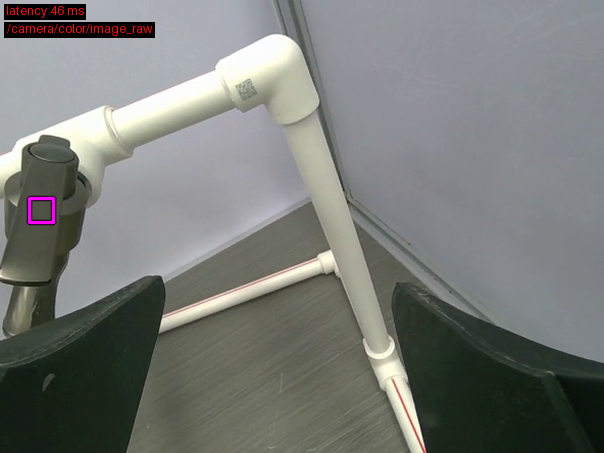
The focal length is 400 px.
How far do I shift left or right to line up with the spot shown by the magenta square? 77 mm to the left.
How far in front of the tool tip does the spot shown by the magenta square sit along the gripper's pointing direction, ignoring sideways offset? 10 mm.
